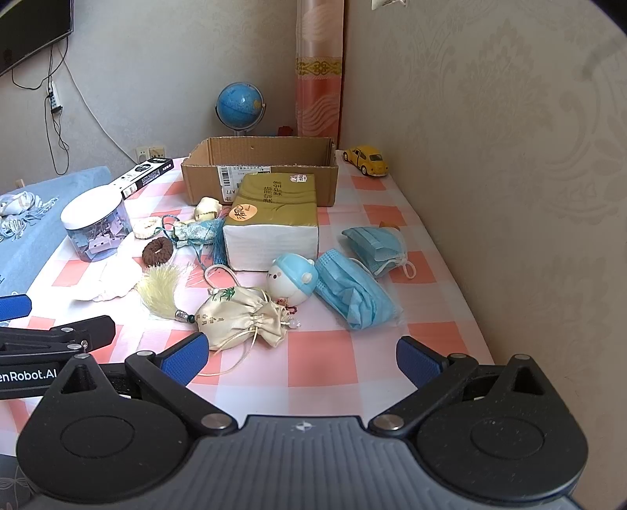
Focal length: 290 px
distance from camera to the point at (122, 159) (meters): 1.298
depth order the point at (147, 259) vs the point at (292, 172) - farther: point at (292, 172)
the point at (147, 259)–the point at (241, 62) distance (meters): 1.209
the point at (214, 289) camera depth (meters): 0.295
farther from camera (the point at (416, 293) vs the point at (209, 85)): point at (209, 85)
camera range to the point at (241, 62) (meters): 1.074
